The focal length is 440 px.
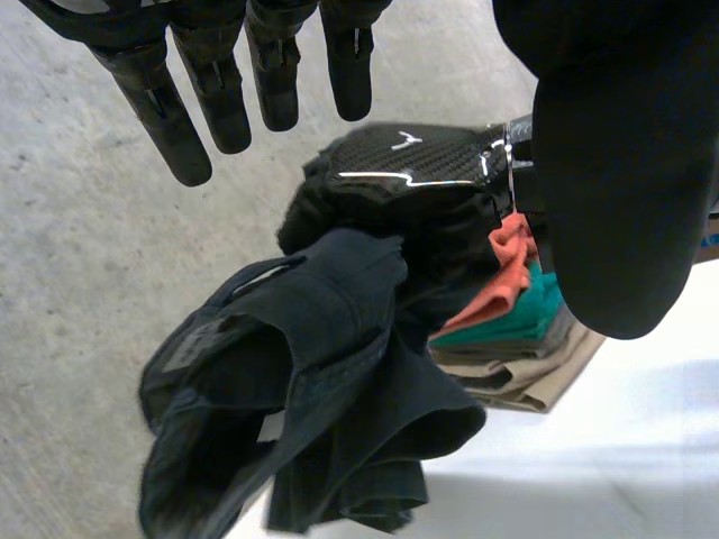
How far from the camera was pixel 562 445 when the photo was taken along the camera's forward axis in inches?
17.09

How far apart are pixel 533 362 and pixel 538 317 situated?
5.6 cm

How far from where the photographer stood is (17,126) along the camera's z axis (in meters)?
0.572

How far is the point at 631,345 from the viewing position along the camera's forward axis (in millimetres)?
520

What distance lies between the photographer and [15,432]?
49.0 centimetres

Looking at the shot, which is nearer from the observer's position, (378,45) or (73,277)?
(73,277)

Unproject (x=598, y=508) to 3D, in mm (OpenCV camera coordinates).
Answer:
(192, 190, 354)

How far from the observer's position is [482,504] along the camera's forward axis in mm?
418

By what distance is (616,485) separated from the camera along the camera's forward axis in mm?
363

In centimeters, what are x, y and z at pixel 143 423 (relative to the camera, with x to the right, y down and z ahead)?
(-28.9, 20.0, 58.2)

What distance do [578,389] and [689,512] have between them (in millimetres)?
189

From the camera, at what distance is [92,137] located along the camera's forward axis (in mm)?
634

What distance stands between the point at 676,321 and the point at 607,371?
0.111 metres

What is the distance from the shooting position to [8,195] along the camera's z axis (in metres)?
0.545

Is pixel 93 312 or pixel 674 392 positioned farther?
pixel 93 312

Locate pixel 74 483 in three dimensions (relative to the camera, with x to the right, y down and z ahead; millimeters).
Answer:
(-336, 248, 514)

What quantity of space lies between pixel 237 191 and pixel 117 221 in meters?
0.218

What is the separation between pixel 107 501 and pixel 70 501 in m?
0.040

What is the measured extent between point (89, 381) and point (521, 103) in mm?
1979

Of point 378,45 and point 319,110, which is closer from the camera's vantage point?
point 319,110

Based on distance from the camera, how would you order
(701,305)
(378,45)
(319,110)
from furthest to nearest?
1. (378,45)
2. (319,110)
3. (701,305)

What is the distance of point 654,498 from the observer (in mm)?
337

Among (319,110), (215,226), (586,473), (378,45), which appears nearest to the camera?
(586,473)
